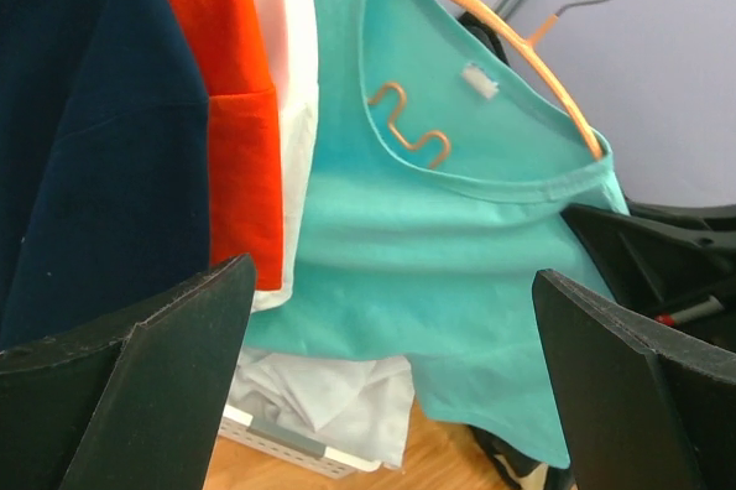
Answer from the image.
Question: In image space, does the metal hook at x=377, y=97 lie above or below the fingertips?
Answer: above

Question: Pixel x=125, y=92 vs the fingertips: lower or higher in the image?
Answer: higher

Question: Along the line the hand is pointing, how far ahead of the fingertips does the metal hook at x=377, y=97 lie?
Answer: 20.7 cm

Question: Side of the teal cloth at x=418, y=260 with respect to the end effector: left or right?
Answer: right

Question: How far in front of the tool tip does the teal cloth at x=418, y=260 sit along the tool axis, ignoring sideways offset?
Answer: 12.4 cm

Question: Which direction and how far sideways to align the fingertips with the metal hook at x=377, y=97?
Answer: 1.6 cm left

